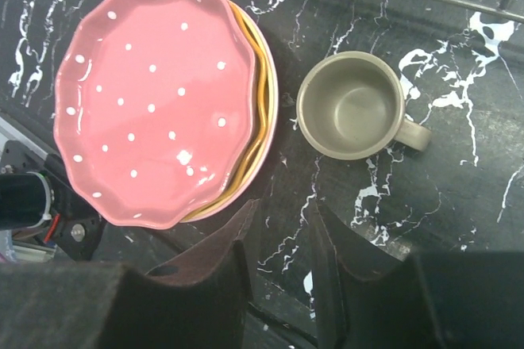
Q: To get the grey-olive mug centred in the shot as soon as possible, should the camera turn left or right?
[a] left
[b] right
A: b
Q: To tow the grey-olive mug further from the centre of the photo, which side of it should the rope be tied to, left or right?
[a] left
[b] right
A: b
